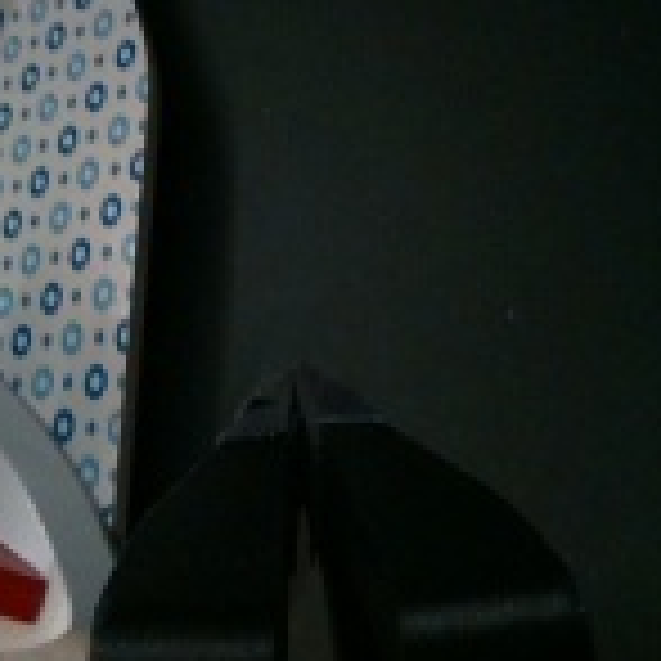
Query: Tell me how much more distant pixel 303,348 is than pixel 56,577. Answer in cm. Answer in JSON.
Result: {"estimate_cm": 4.5}
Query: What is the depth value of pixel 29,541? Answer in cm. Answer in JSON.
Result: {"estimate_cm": 20.2}
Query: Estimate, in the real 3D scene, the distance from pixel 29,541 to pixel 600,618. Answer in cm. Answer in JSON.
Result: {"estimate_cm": 16.4}
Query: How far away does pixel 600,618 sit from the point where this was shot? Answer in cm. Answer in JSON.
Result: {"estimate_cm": 20.2}
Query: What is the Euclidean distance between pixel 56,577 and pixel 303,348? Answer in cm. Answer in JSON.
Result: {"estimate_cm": 9.7}
